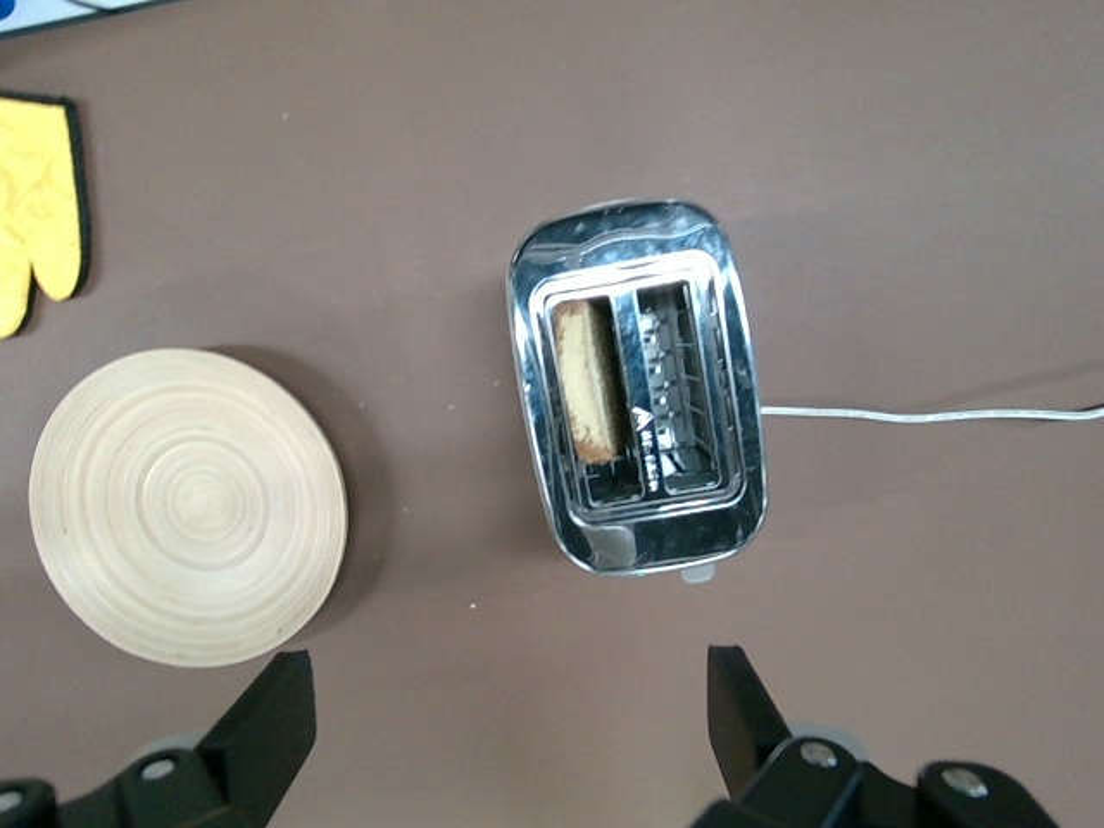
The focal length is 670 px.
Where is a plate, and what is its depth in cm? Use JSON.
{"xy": [190, 516], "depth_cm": 64.6}
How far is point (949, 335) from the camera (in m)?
0.60
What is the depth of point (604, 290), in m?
0.43
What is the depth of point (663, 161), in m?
0.60
